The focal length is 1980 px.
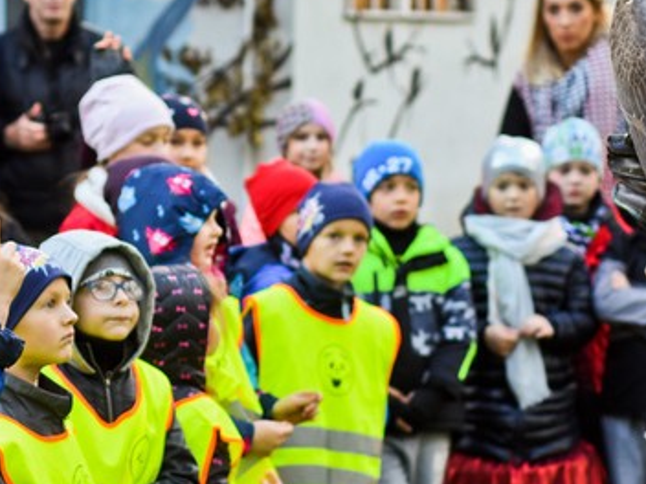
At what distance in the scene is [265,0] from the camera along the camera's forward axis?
513 inches

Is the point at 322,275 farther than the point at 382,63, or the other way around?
the point at 382,63

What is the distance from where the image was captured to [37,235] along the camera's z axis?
8.28 metres

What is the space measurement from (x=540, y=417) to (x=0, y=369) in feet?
13.4

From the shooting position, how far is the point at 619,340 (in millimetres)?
8295

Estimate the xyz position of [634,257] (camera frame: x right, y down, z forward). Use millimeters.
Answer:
(1279, 65, 8246)

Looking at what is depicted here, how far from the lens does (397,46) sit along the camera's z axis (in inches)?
569

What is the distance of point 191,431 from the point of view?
5.63 metres

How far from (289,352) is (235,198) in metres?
6.11

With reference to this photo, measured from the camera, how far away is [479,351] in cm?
800

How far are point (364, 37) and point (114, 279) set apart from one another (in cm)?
909

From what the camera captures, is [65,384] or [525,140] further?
[525,140]

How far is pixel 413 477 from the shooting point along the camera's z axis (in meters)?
7.78

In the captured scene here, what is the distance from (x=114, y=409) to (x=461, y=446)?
3.15 metres

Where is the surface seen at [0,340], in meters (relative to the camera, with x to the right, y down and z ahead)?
(-0.70, 0.21, 4.27)

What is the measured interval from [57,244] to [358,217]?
186 centimetres

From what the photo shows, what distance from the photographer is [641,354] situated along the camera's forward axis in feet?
27.1

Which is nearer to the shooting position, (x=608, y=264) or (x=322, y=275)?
(x=322, y=275)

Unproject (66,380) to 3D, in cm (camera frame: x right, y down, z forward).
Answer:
(-66, 36, 508)

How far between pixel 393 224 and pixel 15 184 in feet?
5.66

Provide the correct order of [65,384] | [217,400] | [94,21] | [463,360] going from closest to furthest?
[65,384], [217,400], [463,360], [94,21]

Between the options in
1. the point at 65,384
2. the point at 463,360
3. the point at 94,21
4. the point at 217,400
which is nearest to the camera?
the point at 65,384

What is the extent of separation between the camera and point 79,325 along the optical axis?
5.08 meters
